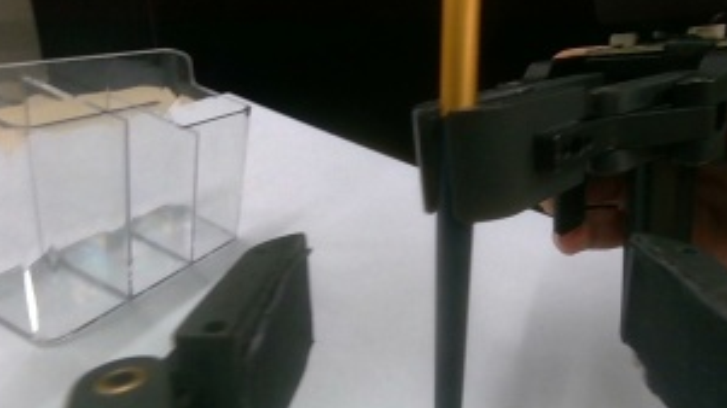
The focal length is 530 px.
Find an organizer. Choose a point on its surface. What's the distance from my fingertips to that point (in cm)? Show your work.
Where the fingertips would meet: pixel (463, 272), depth ≈ 11.4 cm
Organizer: pixel (85, 150), depth ≈ 20.1 cm
Forward = object depth − fingertip depth = 20.1 − 11.4 = 8.7 cm
Right of the fingertips ≈ -13.8 cm
Down from the fingertips ≈ -4.1 cm
Straight-line distance = √(forward² + right² + down²) = √(8.7² + (-13.8)² + (-4.1)²) = 16.8 cm
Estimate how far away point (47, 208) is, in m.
0.198
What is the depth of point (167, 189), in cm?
25.2
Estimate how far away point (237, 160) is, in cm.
29.4
